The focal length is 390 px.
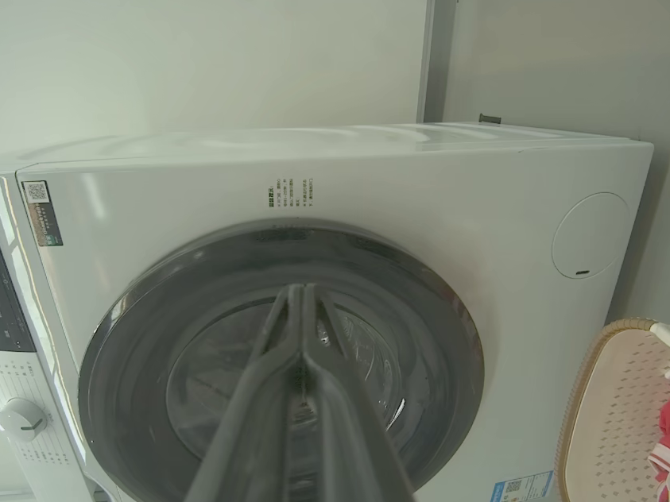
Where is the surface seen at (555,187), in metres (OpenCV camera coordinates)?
(0.248, -0.071, 0.450)

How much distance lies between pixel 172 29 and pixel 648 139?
898 mm

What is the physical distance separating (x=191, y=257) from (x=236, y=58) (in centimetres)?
68.4

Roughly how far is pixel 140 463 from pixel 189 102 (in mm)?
771

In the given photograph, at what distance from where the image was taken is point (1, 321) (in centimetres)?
44.5

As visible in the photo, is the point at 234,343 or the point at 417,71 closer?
the point at 234,343

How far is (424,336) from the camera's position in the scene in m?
0.463

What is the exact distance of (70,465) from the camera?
0.515 meters

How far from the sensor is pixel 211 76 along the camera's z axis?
0.910 meters

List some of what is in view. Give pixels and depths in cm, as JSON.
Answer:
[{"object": "basket", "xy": [613, 414], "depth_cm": 42.4}]

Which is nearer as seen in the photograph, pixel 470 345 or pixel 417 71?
pixel 470 345

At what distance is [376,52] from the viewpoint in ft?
3.089

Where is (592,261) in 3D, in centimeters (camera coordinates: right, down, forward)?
(31.9, 1.4, 48.6)

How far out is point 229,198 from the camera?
0.400 m

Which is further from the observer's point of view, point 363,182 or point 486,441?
point 486,441

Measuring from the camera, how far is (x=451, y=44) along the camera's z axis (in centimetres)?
99.1

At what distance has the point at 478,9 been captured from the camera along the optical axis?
88.7 centimetres

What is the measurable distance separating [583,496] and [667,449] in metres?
0.108
